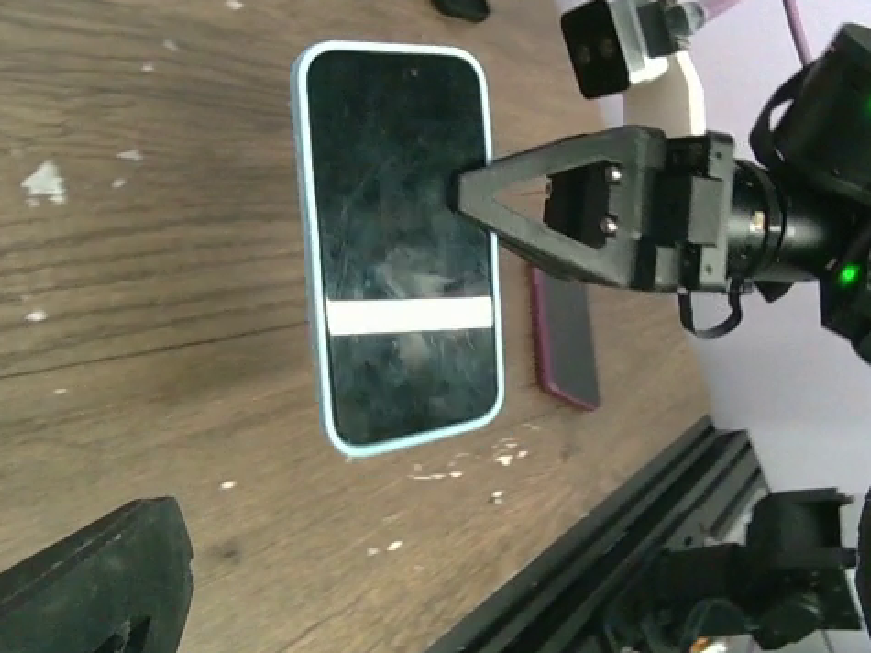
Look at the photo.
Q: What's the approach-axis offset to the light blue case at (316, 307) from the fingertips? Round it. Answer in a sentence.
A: It's 6 inches.
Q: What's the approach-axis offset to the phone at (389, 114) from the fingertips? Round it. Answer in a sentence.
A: It's 8 inches.
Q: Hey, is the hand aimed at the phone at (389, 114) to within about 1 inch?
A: nope
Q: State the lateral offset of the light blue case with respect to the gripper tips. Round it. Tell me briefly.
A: Something like 3 inches to the left.
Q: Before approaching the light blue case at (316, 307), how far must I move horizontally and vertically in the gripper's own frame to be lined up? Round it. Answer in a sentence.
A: It's 3 inches to the left and 2 inches down.
